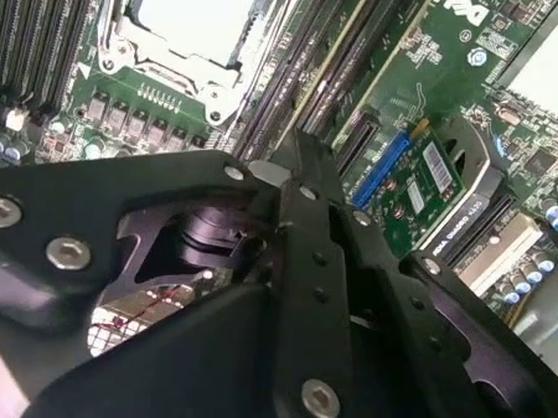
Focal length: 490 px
Input: The spot at pixel column 139, row 233 is how far from the camera? Write numbers in words.
Output: Ninety-seven millimetres
Input: The spot at pixel column 287, row 24 is how far from the camera? Write numbers in words.
Output: Two hundred twelve millimetres
Input: The spot at pixel column 65, row 180 is how far from the camera? Write numbers in words.
Output: Eighty-four millimetres
Input: The spot at pixel column 108, row 360 is how far from the camera? Write numbers in words.
Output: Sixty-four millimetres
Input: The spot at pixel column 530, row 112 is how far from the camera? Write numbers in words.
Output: Two hundred thirty-one millimetres
Input: The spot at pixel column 27, row 225 is how far from the camera? Write numbers in words.
Output: Seventy-one millimetres
